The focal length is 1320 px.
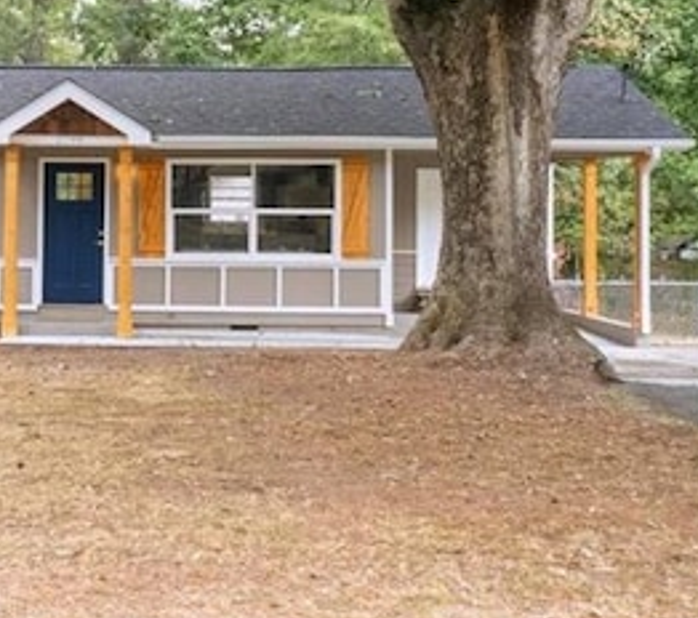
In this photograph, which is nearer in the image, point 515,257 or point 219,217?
point 515,257

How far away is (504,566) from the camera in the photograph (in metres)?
5.78

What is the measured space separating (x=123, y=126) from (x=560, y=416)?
7815 millimetres

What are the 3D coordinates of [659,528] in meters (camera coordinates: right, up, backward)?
(1.43, -1.01, -6.48)

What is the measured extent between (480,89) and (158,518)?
20.1ft

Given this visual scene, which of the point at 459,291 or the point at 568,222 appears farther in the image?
the point at 568,222

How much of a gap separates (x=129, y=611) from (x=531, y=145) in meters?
7.52

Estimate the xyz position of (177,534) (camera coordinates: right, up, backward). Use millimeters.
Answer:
(-787, -1016, -6108)

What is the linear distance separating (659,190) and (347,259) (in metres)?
13.2

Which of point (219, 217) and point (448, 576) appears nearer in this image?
point (448, 576)

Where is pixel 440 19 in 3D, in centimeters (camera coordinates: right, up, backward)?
(82, 259, -1178)

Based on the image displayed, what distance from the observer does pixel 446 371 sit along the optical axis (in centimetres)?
1123

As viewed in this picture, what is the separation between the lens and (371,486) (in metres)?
7.25

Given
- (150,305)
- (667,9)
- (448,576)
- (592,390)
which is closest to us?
(448,576)

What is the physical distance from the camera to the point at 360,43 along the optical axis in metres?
25.8

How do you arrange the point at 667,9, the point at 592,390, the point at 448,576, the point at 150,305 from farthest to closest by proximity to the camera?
the point at 667,9 > the point at 150,305 > the point at 592,390 > the point at 448,576

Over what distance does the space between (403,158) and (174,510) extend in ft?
37.5

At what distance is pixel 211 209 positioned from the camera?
1747cm

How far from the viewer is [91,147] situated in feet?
52.2

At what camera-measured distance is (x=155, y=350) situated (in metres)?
14.8

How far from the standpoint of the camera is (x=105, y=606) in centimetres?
510

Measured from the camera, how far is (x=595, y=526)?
21.4 feet

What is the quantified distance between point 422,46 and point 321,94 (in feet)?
21.2
